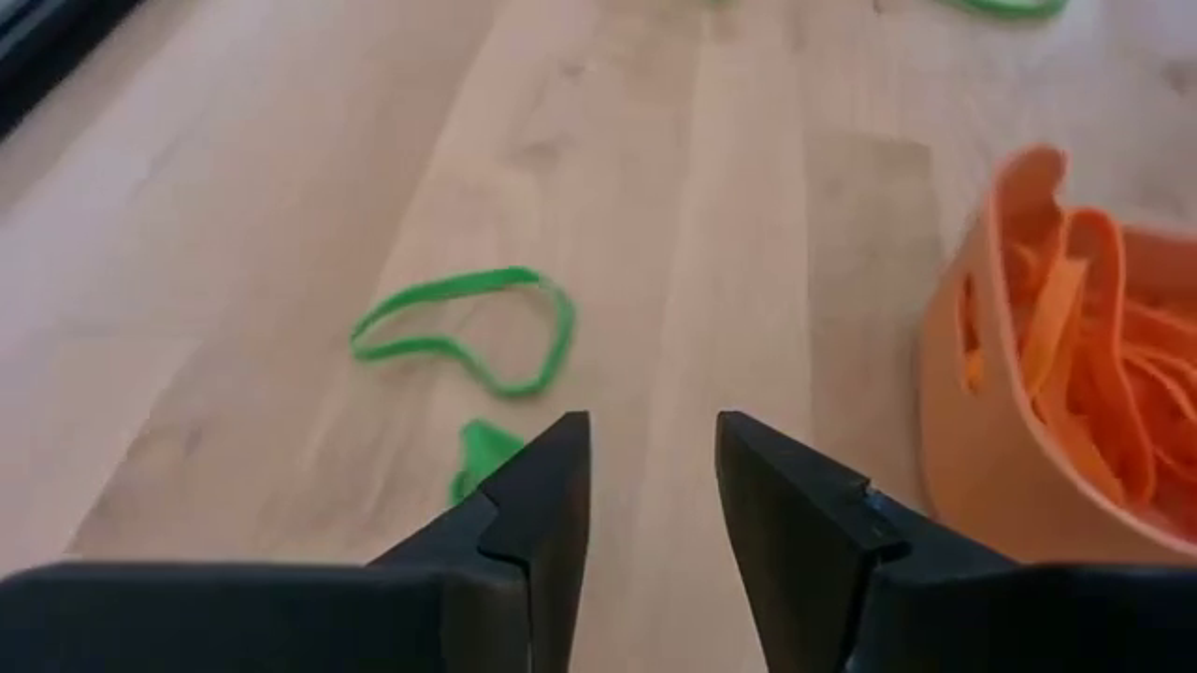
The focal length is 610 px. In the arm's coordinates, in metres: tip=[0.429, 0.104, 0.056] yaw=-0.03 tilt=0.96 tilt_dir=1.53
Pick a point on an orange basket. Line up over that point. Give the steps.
Orange basket: at (1048, 374)
Going straight down, the gripper lands at: (638, 542)
Error right in the picture ≈ 0.096 m
Error up in the picture ≈ 0.029 m
Picture right, in the arm's axes = (cos(yaw), sin(yaw)) = (cos(-0.03), sin(-0.03)) = (1.000, -0.030)
Picture up, in the arm's axes = (-sin(yaw), cos(yaw)) = (0.030, 1.000)
Move = error right × picture right + error up × picture up = 0.096 × (1.000, -0.030) + 0.029 × (0.030, 1.000) = (0.097, 0.026) m
Goal = tip + move = (0.429, 0.104) + (0.097, 0.026) = (0.526, 0.130) m
Length of the move = √(0.097² + 0.026²) = 0.100 m
Lined up before moving (within 0.02 m)? 0.100 ≥ 0.02, so no
